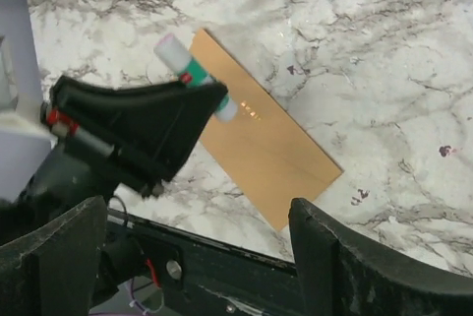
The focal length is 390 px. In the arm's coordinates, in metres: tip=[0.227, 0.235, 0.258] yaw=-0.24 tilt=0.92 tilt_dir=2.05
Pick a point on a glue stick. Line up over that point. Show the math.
Glue stick: pixel (170, 49)
Going straight down, the gripper lands at: (393, 130)
Error right in the image ~ -0.116 m
Error up in the image ~ 0.067 m
Image right, in the arm's axes = (cos(yaw), sin(yaw)) = (cos(-0.24), sin(-0.24)) = (0.971, -0.238)
Image up, in the arm's axes = (-sin(yaw), cos(yaw)) = (0.238, 0.971)
Move = error right * image right + error up * image up = -0.116 * (0.971, -0.238) + 0.067 * (0.238, 0.971) = (-0.097, 0.093) m
Goal = tip + move = (0.227, 0.235) + (-0.097, 0.093) = (0.130, 0.328) m
Distance to move = sqrt((-0.097)**2 + 0.093**2) = 0.134 m
Lined up before the move (within 0.02 m)? 0.134 >= 0.02, so no
